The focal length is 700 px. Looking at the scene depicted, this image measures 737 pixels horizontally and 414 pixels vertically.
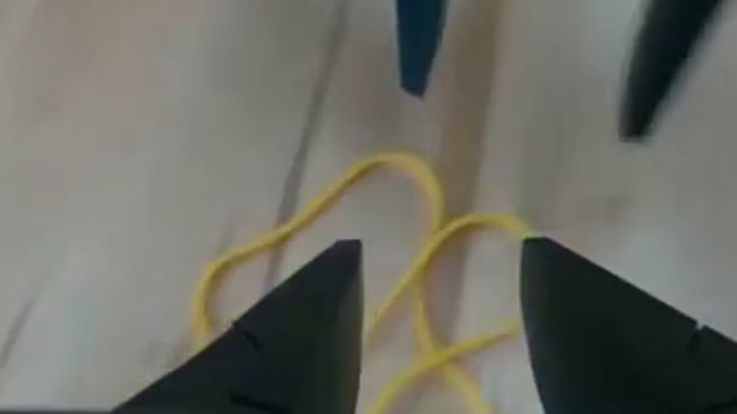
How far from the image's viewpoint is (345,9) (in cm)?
19.1

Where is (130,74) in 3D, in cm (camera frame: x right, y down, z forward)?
(-6.3, -3.5, 18.4)

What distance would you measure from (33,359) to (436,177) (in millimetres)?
101

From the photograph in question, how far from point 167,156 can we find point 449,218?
0.236 feet

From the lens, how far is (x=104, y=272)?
166mm

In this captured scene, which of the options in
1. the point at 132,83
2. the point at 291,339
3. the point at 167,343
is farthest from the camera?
the point at 132,83

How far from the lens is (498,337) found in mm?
159

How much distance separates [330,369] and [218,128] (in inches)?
4.47

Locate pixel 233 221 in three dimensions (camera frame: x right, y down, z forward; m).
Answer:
(-0.032, 0.003, 0.170)

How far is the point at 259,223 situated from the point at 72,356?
0.165 ft

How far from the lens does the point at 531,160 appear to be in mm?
174

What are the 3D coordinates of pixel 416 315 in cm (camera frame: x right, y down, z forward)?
(1.1, 2.4, 16.1)

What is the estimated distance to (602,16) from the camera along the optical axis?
18.9 cm

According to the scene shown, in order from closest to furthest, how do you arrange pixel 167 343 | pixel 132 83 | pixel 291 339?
pixel 291 339 < pixel 167 343 < pixel 132 83

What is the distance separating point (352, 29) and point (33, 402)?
0.118 metres

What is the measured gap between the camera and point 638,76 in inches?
4.54

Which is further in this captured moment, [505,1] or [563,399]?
[505,1]

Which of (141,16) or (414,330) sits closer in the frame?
(414,330)

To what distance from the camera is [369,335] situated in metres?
0.160

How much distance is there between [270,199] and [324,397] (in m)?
0.102

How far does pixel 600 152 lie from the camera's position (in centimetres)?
17.4

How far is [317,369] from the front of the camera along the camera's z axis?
69 millimetres

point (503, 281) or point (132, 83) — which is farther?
point (132, 83)
